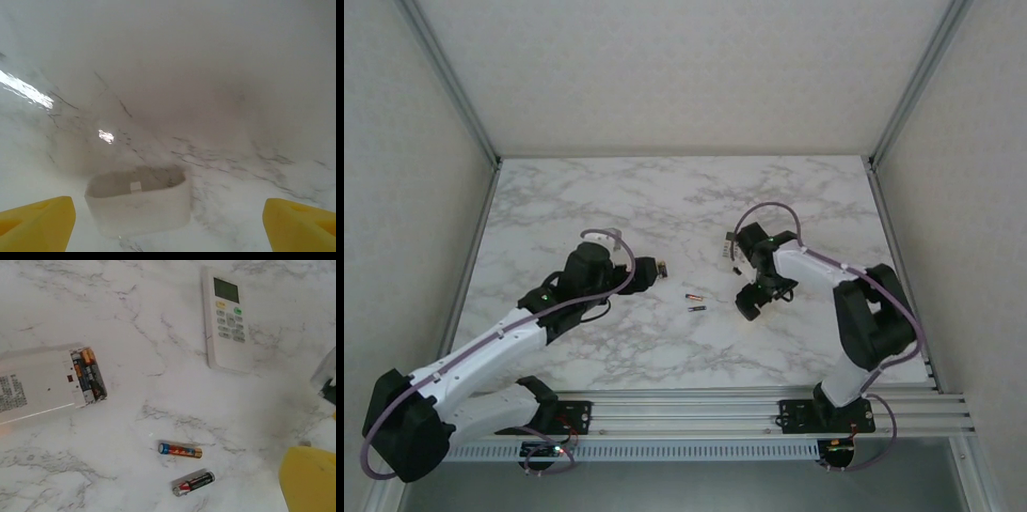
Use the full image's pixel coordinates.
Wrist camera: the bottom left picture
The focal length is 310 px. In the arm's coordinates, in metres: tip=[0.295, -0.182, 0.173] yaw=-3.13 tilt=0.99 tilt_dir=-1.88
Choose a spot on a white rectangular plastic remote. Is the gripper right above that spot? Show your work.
White rectangular plastic remote: pixel (5, 392)
Where the gripper would land: (32, 478)
Error right in the picture ≈ -0.029 m
Error up in the picture ≈ 0.057 m
Picture right, in the arm's axes = (cos(yaw), sin(yaw)) = (cos(-3.13), sin(-3.13)) = (-1.000, -0.012)
Picture up, in the arm's axes = (-sin(yaw), cos(yaw)) = (0.012, -1.000)
Move = error right · picture right + error up · picture up = -0.029 · (-1.000, -0.012) + 0.057 · (0.012, -1.000) = (0.030, -0.057) m
Target = tip + move = (0.295, -0.182) + (0.030, -0.057) = (0.325, -0.239) m
Distance to move = √(0.030² + (-0.057)²) = 0.064 m
Lined up (within 0.02 m)? 0.064 ≥ 0.02, so no
